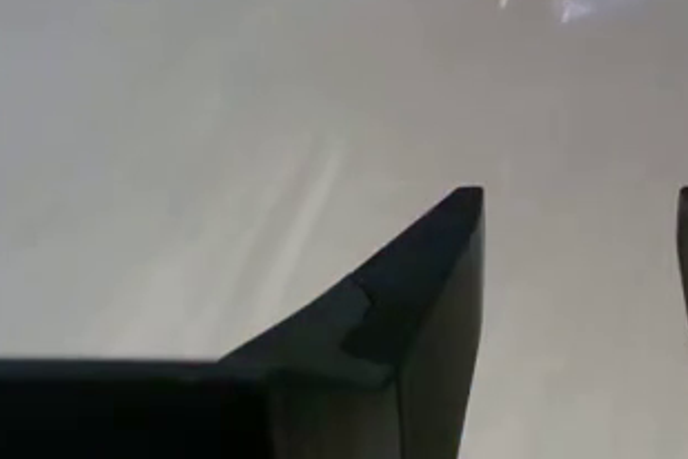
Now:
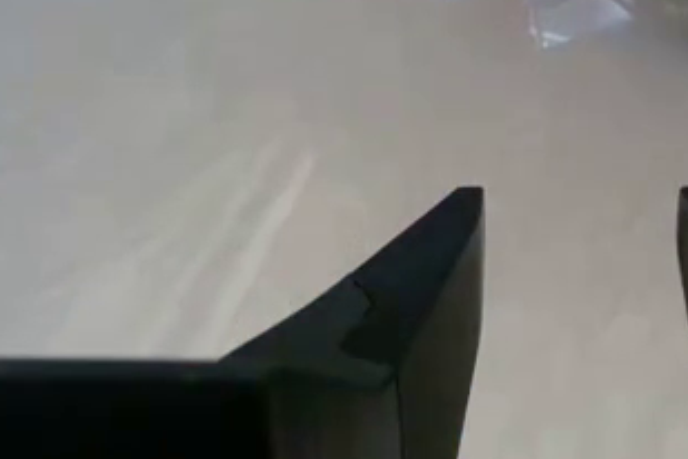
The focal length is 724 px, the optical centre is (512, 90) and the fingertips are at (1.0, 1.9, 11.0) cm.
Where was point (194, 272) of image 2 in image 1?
[239, 261]
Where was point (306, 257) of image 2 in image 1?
[342, 242]
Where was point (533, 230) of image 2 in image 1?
[549, 216]
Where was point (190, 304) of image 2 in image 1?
[238, 290]
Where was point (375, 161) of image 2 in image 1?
[403, 146]
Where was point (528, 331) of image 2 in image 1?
[540, 320]
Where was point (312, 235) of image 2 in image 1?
[348, 219]
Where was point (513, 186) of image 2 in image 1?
[536, 165]
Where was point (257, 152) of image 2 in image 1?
[291, 143]
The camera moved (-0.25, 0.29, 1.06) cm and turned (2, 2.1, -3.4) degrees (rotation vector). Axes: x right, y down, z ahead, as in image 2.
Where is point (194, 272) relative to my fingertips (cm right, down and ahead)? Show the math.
In image 1: (239, 261)
Lens distortion: small
Corrected for the turn = (239, 261) rotated by (-2, -2.1, 3.4) degrees = (195, 273)
Shift in x = 195 - 194 = 1 px, too small to triangulate
Depth by eye ≈ 24.9 cm
Right of the camera = (x - centre x) * depth / focal length = (194 - 512) * 24.9 / 724 = -10.9 cm
Down from the camera = (y - centre y) * depth / focal length = (272 - 90) * 24.9 / 724 = 6.3 cm
Offset = (right, down, depth) - fingertips = (-10.9, 6.3, 24.9) - (1.0, 1.9, 11.0) = (-11.9, 4.4, 13.9) cm
Is that point where the fingertips would close? no
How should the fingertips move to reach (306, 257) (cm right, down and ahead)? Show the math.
In image 1: (342, 242)
Lens distortion: small
Corrected for the turn = (342, 242) rotated by (-2, -2.1, 3.4) degrees = (303, 259)
Shift in x = 303 - 306 = -3 px, too small to triangulate
Depth by eye ≈ 26.8 cm
Right of the camera = (x - centre x) * depth / focal length = (306 - 512) * 26.8 / 724 = -7.6 cm
Down from the camera = (y - centre y) * depth / focal length = (257 - 90) * 26.8 / 724 = 6.2 cm
Offset = (right, down, depth) - fingertips = (-7.6, 6.2, 26.8) - (1.0, 1.9, 11.0) = (-8.6, 4.3, 15.8) cm
Is that point where the fingertips would close? no
